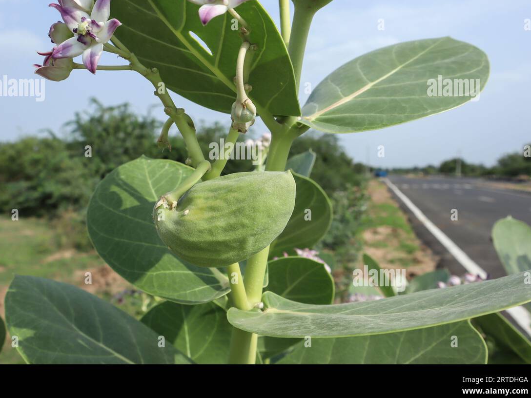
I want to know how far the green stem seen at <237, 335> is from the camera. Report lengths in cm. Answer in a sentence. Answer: From the lens, the green stem seen at <237, 335> is about 47 cm away.
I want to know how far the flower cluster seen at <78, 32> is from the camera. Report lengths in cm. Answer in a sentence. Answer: From the lens, the flower cluster seen at <78, 32> is about 39 cm away.
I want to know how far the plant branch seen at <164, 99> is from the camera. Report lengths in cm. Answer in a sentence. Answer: From the lens, the plant branch seen at <164, 99> is about 39 cm away.
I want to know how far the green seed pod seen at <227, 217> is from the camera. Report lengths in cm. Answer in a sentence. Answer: From the lens, the green seed pod seen at <227, 217> is about 35 cm away.
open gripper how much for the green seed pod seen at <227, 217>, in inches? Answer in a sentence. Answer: A gripper closing on the green seed pod seen at <227, 217> needs an opening of about 2 in.
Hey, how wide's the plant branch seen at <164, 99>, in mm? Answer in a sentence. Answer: The span of the plant branch seen at <164, 99> from edge to edge is 7 mm.
